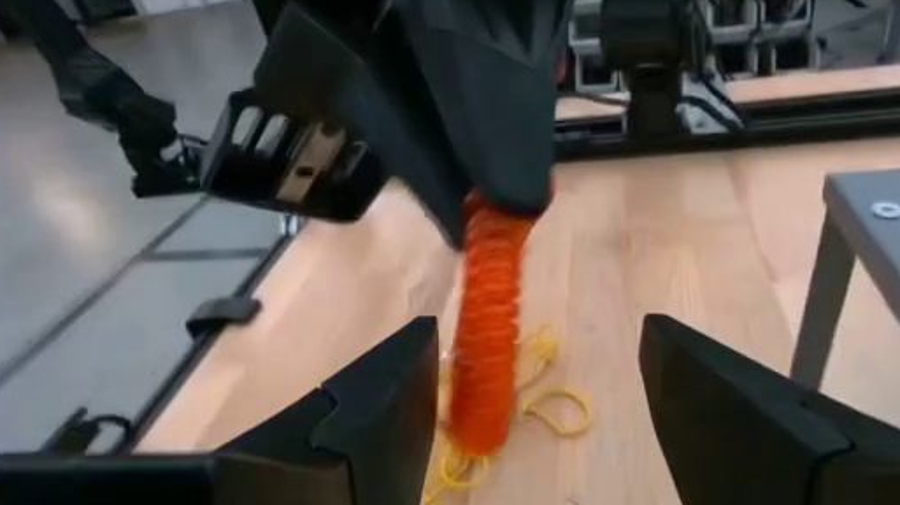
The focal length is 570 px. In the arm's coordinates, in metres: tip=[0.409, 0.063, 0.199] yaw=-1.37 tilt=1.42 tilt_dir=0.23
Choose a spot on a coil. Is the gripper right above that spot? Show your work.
Coil: pixel (490, 335)
Where the gripper would land: (538, 338)
Error right in the image ≈ -0.008 m
Error up in the image ≈ -0.005 m
Image right, in the arm's axes = (cos(yaw), sin(yaw)) = (cos(-1.37), sin(-1.37)) = (0.199, -0.980)
Image up, in the arm's axes = (-sin(yaw), cos(yaw)) = (0.980, 0.199)
Move = error right · image right + error up · image up = -0.008 · (0.199, -0.980) + (-0.005) · (0.980, 0.199) = (-0.006, 0.007) m
Target = tip + move = (0.409, 0.063) + (-0.006, 0.007) = (0.403, 0.070) m
Distance to move = √((-0.006)² + 0.007²) = 0.009 m
Lined up (within 0.02 m)? 0.009 < 0.02, so yes
